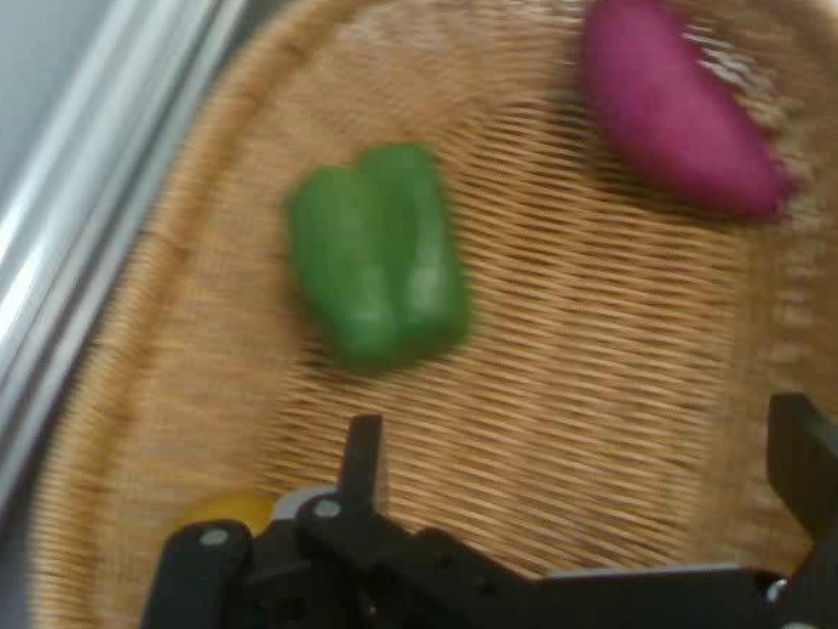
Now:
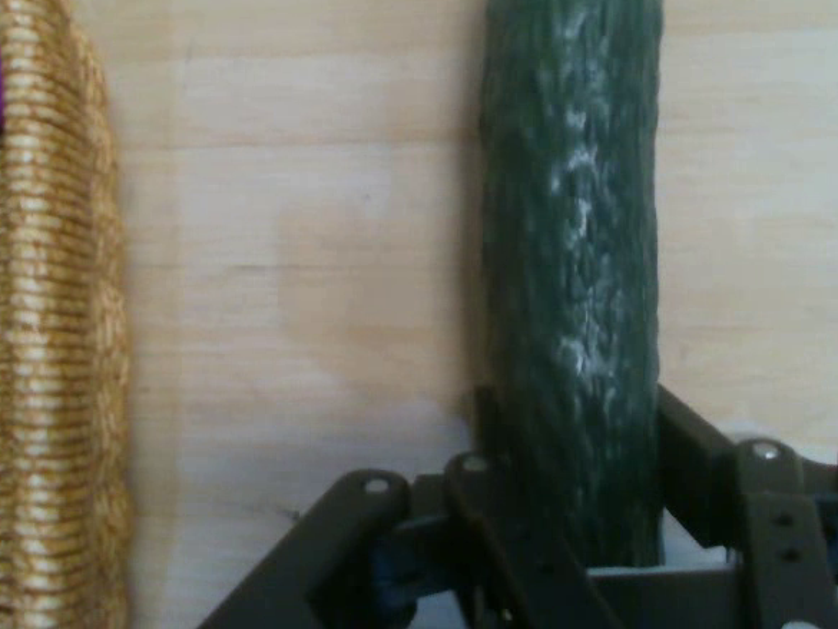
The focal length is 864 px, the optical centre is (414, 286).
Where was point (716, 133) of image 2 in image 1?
out of view
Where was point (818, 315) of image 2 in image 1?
out of view
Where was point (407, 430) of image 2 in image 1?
out of view
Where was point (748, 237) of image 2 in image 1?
out of view
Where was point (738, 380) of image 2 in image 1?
out of view
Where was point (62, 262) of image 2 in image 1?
out of view
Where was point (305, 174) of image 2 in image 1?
out of view
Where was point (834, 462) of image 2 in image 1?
out of view
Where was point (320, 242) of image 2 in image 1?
out of view
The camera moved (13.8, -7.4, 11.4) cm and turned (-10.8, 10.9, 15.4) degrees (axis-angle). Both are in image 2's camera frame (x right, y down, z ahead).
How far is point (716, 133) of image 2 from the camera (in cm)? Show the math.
In image 1: out of view, so can't triangulate
Depth by eye ≈ 20.4 cm
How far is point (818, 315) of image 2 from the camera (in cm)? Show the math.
In image 1: out of view, so can't triangulate
Depth by eye ≈ 19.8 cm
